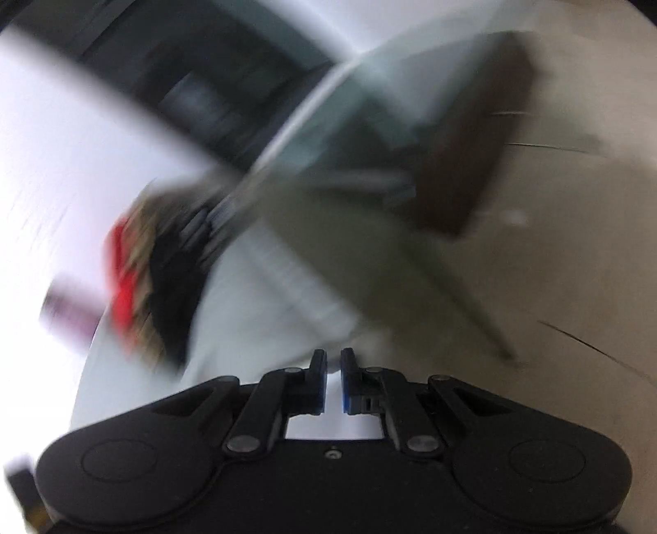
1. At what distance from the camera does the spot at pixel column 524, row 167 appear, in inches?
19.9 inches.
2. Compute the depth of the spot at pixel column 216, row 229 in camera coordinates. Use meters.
0.347 meters.
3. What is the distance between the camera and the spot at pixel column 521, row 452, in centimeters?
4.7 centimeters.
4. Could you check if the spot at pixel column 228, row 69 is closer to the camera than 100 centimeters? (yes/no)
Yes.
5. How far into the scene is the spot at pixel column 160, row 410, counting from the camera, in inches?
2.6 inches.
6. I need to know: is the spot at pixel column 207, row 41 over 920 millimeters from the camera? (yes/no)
No.
